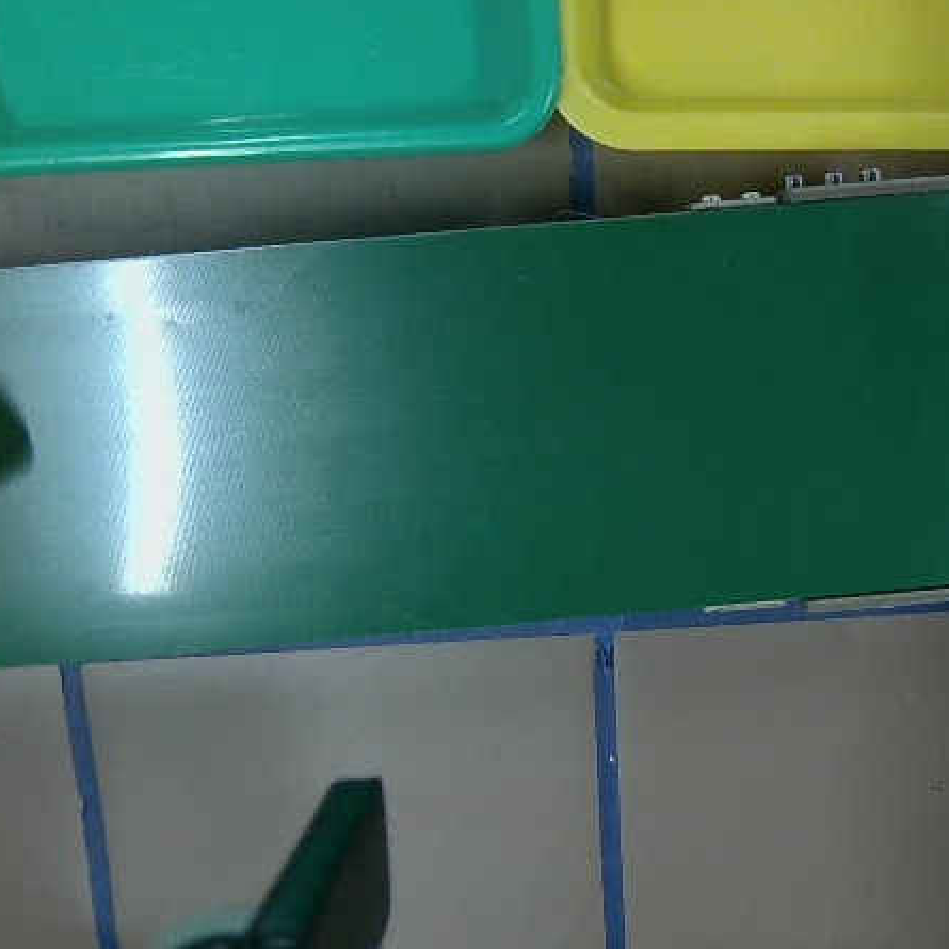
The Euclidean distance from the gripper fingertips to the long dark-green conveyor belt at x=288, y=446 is 0.255m.
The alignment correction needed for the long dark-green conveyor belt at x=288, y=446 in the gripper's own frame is 0.132m to the left and 0.035m up.
